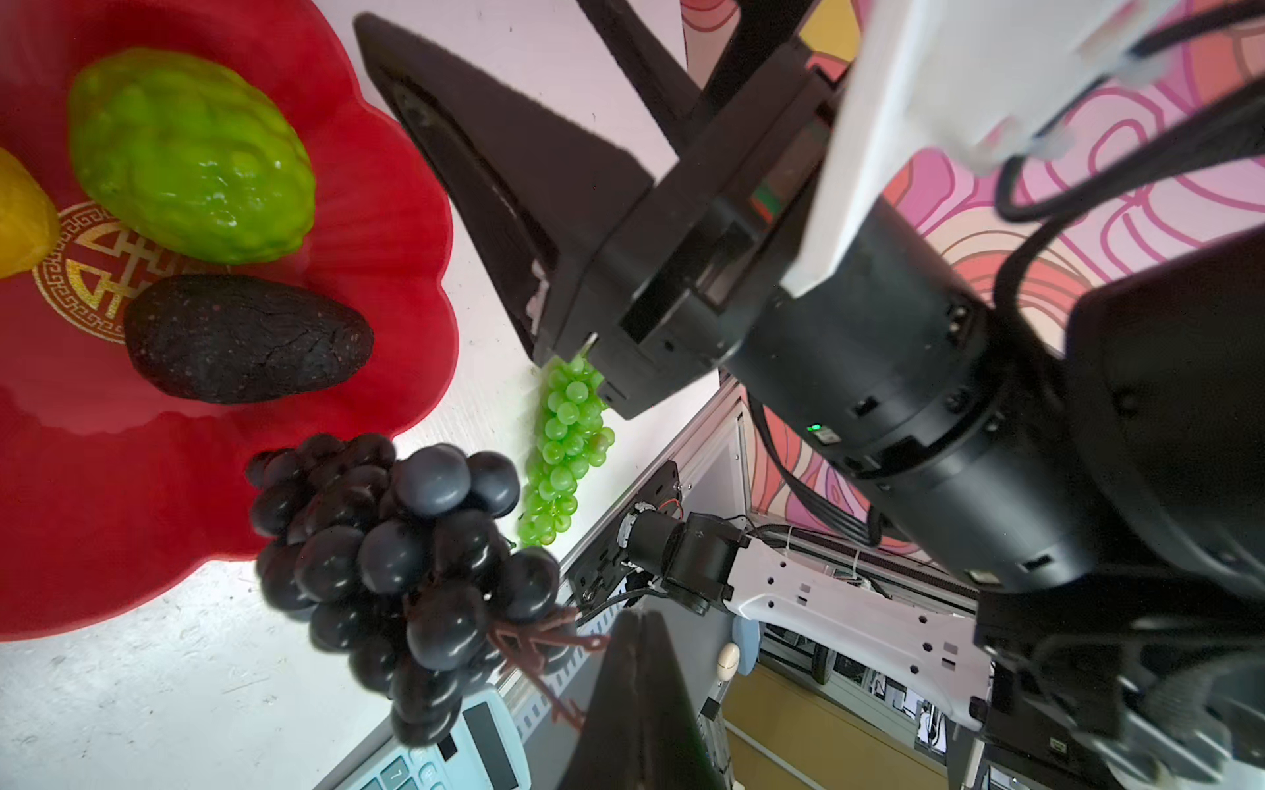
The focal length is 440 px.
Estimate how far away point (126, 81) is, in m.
0.150
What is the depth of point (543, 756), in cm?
45.9
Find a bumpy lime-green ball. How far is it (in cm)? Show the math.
Pixel: (192, 153)
Opposite edges: (154, 241), (230, 70)
Size in the image = √((230 − 154)² + (241 − 70)²) = 187 px
True size ≈ 6.8 cm
Depth = focal length × true size ÷ size in the image = 440 × 6.8 ÷ 187 = 16.0 cm
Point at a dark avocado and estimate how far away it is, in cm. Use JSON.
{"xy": [246, 338], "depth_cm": 18.7}
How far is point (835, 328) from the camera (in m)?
0.097
